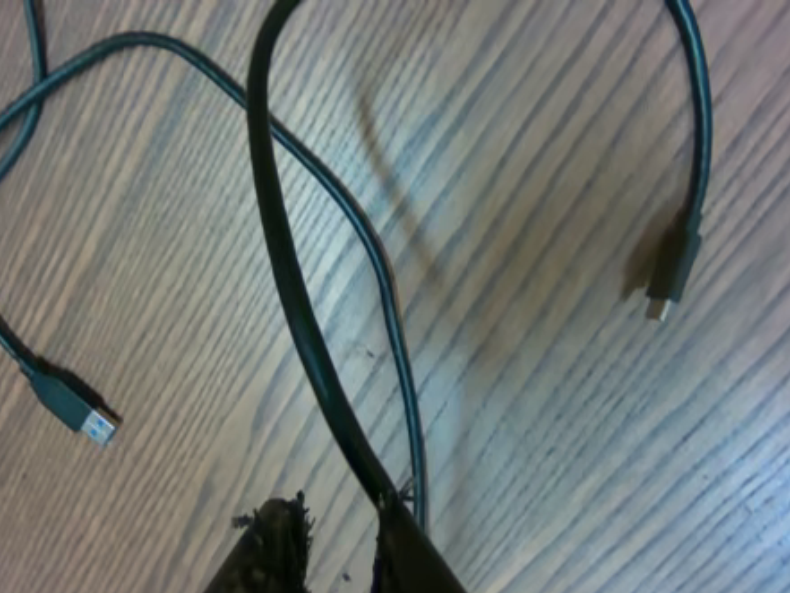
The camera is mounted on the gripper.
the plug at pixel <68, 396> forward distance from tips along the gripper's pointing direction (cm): 13.6
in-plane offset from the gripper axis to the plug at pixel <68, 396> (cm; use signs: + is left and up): 11.8, -6.0
